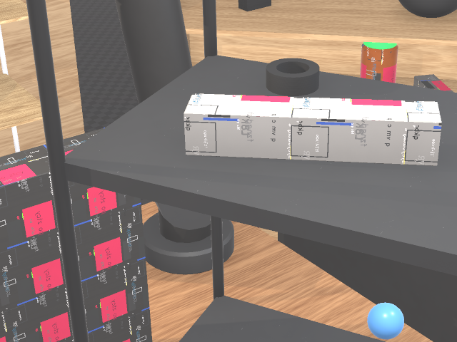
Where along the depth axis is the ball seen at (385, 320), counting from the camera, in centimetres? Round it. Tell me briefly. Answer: That's 97 cm.
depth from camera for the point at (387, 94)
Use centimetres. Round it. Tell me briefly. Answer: About 79 cm from the camera.
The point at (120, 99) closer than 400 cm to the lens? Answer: yes
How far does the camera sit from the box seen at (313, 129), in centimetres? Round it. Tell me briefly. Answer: Around 66 cm.
